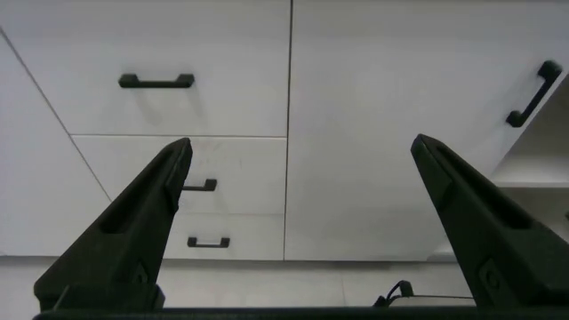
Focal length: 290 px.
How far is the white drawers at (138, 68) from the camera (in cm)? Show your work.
Physical size ≈ 35.9 cm
Opposite edges: (28, 68), (285, 68)
Size in the image = 285 - 28 = 257 px
Distance from the camera = focal length * physical size / size in the image = 290 * 35.9 / 257 = 40.5 cm
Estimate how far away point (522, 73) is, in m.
0.40
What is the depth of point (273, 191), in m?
0.58
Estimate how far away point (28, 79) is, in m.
0.42
